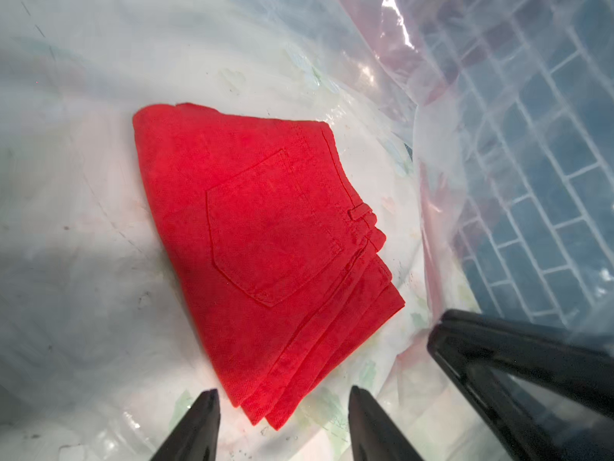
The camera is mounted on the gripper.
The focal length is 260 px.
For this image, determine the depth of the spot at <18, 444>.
11.9 centimeters
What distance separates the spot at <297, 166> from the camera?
28.4 centimeters
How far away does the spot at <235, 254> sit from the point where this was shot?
20.2 centimeters
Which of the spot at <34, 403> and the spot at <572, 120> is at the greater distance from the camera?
the spot at <572, 120>
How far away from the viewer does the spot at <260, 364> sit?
18.5 centimeters
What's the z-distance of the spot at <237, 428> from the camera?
18.5 centimeters
